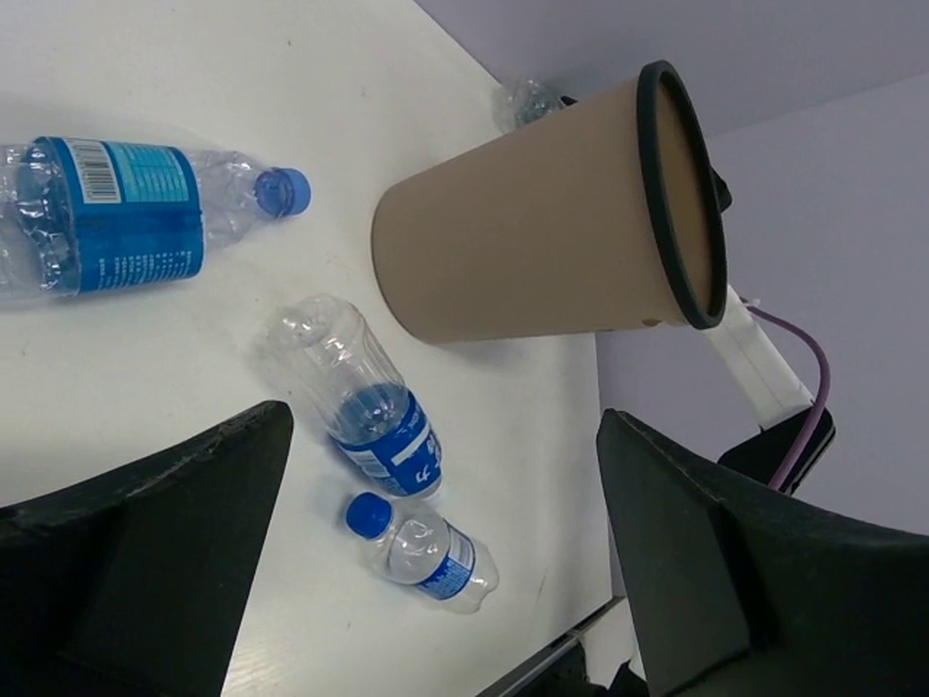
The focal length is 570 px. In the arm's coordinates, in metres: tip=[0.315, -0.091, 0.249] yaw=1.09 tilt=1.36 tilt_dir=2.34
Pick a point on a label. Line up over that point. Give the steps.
Label: pixel (134, 192)
Spot straight below the gripper: (52, 464)
Gap right in the picture ≈ -0.013 m (measured in the arm's xy plane; from this camera angle, the point appears right of the landing spot)
Gap up in the picture ≈ 0.124 m
Picture right, in the arm's axes = (cos(yaw), sin(yaw)) = (cos(1.09), sin(1.09)) = (0.462, 0.887)
Picture up, in the arm's axes = (-sin(yaw), cos(yaw)) = (-0.887, 0.462)
Move = gap right × picture right + gap up × picture up = -0.013 × (0.462, 0.887) + 0.124 × (-0.887, 0.462) = (-0.116, 0.046) m
Target = tip + move = (0.315, -0.091) + (-0.116, 0.046) = (0.199, -0.045) m
Distance to move = √((-0.116)² + 0.046²) = 0.125 m
Lined up to begin with (within 0.02 m)? 0.125 ≥ 0.02, so no
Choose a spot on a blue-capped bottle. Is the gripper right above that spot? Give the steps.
Blue-capped bottle: pixel (321, 337)
Spot straight below the gripper: (52, 464)
Gap right in the picture ≈ 0.105 m
Gap up in the picture ≈ 0.084 m
Picture right, in the arm's axes = (cos(yaw), sin(yaw)) = (cos(1.09), sin(1.09)) = (0.462, 0.887)
Picture up, in the arm's axes = (-sin(yaw), cos(yaw)) = (-0.887, 0.462)
Move = gap right × picture right + gap up × picture up = 0.105 × (0.462, 0.887) + 0.084 × (-0.887, 0.462) = (-0.026, 0.132) m
Target = tip + move = (0.315, -0.091) + (-0.026, 0.132) = (0.289, 0.041) m
Distance to move = √((-0.026)² + 0.132²) = 0.135 m
Lined up (within 0.02 m)? 0.135 ≥ 0.02, so no
